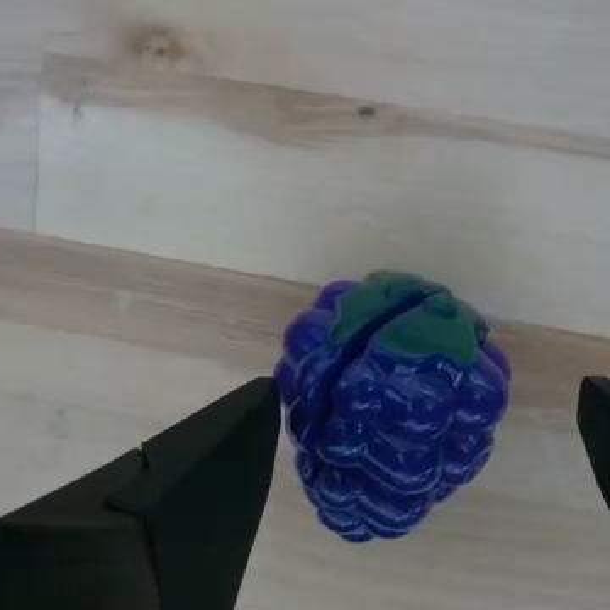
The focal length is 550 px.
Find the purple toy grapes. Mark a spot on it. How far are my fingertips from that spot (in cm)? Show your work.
Where the fingertips would meet: pixel (434, 406), depth: about 11.0 cm
Purple toy grapes: pixel (393, 404), depth: about 10.5 cm
Ahead = object depth - fingertip depth = 10.5 - 11.0 = -0.5 cm
Right of the fingertips: about -0.8 cm
Down from the fingertips: about -0.1 cm
Total distance = sqrt(ahead^2 + right^2 + down^2) = sqrt((-0.5)^2 + (-0.8)^2 + (-0.1)^2) = 0.9 cm
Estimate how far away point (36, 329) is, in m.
0.156
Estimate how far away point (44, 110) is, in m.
0.146
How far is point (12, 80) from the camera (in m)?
0.145
